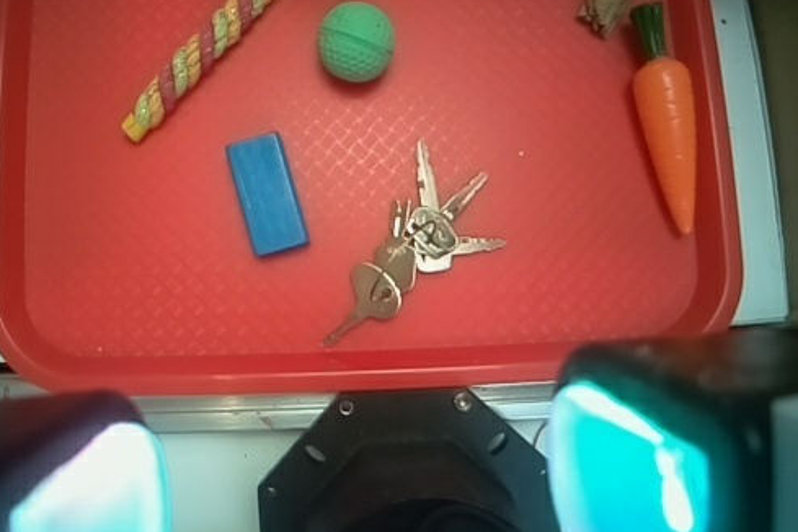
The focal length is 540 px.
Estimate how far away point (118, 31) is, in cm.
31.9
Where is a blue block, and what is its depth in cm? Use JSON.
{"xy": [266, 195], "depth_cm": 30.3}
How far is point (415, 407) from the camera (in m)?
0.286
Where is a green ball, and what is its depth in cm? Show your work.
Position in the image: (354, 41)
Edge pixels: (355, 2), (355, 82)
Apparent size = 82 - 2 = 80 px
Actual size ~ 4.3 cm
Depth = focal length * actual size / apparent size = 540 * 4.3 / 80 = 29.0 cm
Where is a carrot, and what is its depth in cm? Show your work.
Position in the image: (665, 124)
Edge pixels: (645, 3), (691, 232)
Apparent size = sqrt((691 - 645)**2 + (232 - 3)**2) = 234 px
Actual size ~ 13.5 cm
Depth = focal length * actual size / apparent size = 540 * 13.5 / 234 = 31.2 cm
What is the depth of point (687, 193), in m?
0.301
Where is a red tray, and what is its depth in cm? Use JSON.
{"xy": [80, 310], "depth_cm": 30.6}
